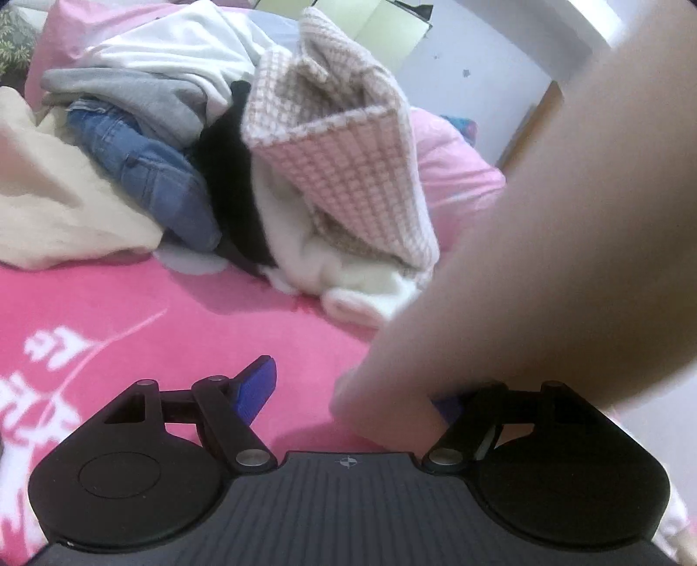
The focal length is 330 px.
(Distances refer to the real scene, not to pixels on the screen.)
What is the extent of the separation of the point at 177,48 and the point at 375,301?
0.37 metres

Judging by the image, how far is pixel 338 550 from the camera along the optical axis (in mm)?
39

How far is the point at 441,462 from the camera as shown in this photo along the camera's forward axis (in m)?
0.06

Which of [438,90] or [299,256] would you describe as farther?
[438,90]

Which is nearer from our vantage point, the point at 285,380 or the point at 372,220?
the point at 285,380

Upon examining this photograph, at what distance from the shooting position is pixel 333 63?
0.28m

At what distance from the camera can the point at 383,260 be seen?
0.38m

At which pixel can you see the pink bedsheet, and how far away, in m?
(174, 331), 0.214 m

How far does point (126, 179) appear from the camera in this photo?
0.23 m

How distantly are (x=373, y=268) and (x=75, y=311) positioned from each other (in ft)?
0.99

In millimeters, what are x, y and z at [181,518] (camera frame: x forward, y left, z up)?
(41, 29, -40)

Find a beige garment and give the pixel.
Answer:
[65,196]

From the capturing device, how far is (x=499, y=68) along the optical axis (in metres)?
2.00

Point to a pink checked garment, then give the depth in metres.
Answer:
(348, 174), 0.271 metres

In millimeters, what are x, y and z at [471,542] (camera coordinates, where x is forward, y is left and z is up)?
(38, -20, -41)

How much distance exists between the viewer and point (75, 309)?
163mm

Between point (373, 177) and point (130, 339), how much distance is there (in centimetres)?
23.5

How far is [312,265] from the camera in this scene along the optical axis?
1.177ft

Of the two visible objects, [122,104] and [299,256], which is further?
[299,256]

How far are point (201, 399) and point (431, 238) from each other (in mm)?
373
